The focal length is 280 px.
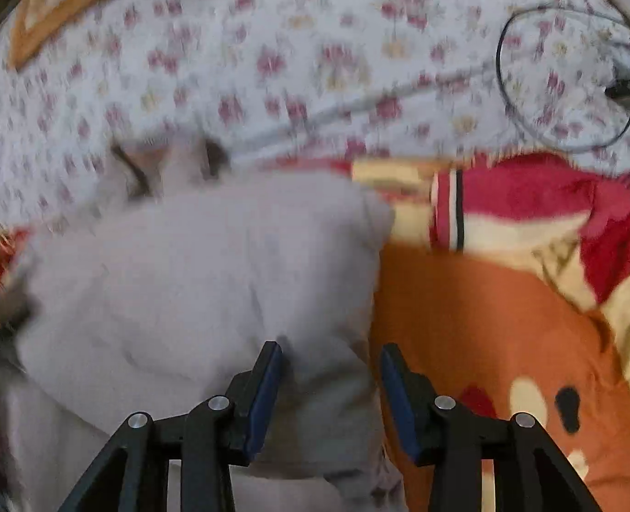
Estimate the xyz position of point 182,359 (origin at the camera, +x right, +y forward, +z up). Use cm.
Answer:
(-6.6, 12.0, -4.9)

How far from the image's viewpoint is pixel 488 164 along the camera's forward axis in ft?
0.70

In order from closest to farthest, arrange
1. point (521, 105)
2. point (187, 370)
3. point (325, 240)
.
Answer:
point (187, 370), point (325, 240), point (521, 105)

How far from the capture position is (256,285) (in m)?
0.13

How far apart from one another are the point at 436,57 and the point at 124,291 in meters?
0.33

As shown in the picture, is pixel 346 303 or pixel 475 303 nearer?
pixel 346 303

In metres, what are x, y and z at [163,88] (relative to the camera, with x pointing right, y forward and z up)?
(-0.162, 0.229, 0.180)

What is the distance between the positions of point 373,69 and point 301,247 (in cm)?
19.4

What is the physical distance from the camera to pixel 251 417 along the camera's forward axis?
6.8 centimetres

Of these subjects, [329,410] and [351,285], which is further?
[351,285]

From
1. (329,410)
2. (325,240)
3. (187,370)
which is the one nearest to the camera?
(329,410)

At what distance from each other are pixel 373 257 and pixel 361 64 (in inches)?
7.55

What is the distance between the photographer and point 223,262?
0.480ft

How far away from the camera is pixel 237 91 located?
0.23m

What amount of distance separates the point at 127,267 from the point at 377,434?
0.601 feet

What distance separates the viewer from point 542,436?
0.148 feet

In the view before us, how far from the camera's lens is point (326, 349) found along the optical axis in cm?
10.9

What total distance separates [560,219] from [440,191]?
4.19 inches

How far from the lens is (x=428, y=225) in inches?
8.14

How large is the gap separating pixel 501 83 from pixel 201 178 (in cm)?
30.7

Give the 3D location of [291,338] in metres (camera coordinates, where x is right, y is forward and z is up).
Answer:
(-0.010, 0.112, -0.034)

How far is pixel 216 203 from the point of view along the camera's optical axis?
0.581 feet

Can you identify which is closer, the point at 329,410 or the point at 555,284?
the point at 329,410
